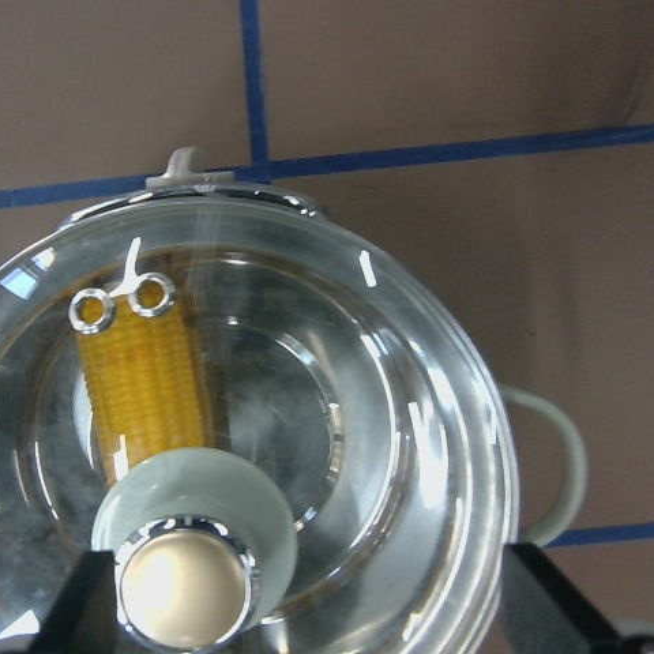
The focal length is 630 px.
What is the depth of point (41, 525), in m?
0.274
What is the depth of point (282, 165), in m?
0.346
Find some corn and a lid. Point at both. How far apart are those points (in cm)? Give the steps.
Corn: pixel (142, 364), depth ≈ 26.3 cm
Lid: pixel (327, 371), depth ≈ 30.7 cm
Gap in the image plane ≈ 8.2 cm
Depth gap = 30.7 - 26.3 = 4.4 cm
Total distance = √(gap in the image plane² + depth gap²) = √(8.2² + 4.4²) = 9.3 cm
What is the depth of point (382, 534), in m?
0.287
